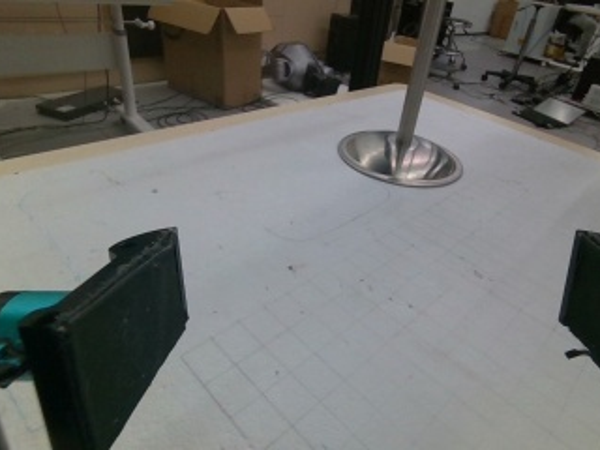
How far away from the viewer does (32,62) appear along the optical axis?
164.0 centimetres

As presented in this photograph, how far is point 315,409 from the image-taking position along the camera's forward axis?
8.05 inches

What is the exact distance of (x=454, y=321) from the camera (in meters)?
0.264

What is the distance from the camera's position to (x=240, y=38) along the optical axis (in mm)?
2110

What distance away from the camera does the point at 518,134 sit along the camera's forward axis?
2.045ft

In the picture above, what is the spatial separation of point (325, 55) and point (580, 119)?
2047 mm

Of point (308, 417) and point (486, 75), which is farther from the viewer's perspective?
point (486, 75)

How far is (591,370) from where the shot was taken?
23.8 centimetres

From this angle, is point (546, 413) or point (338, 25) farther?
point (338, 25)

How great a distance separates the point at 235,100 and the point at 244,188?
2004mm

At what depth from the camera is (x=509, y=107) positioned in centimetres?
294.7

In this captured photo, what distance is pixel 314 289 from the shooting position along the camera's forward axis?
0.915ft

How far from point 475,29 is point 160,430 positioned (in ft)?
16.566

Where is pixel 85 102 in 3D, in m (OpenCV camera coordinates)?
(-1.022, -0.588, 2.009)

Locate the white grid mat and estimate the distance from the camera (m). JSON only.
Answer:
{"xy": [329, 272], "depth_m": 0.296}

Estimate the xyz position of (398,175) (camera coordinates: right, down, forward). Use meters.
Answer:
(0.107, -0.054, 0.434)

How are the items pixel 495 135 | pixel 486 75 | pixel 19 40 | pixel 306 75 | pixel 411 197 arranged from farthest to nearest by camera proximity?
pixel 486 75 → pixel 306 75 → pixel 19 40 → pixel 495 135 → pixel 411 197

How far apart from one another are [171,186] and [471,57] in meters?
4.339
